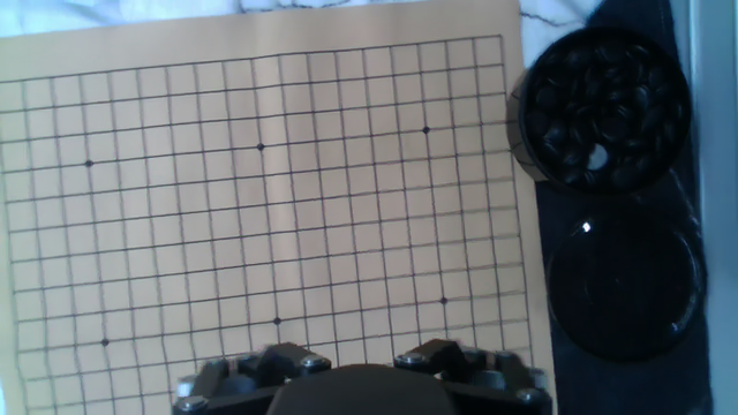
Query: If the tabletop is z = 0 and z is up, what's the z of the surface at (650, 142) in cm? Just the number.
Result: 4.3
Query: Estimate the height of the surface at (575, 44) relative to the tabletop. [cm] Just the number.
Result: 3.8
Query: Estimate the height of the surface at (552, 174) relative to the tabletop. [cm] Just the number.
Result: 4.0
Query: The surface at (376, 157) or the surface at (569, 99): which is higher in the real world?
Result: surface at (569, 99)
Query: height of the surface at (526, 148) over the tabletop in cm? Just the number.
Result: 4.3
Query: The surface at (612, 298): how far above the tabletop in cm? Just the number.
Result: 0.0
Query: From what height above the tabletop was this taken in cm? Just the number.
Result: 42.2
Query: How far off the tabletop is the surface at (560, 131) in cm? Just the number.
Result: 3.7
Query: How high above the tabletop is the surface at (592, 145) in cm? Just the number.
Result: 3.7
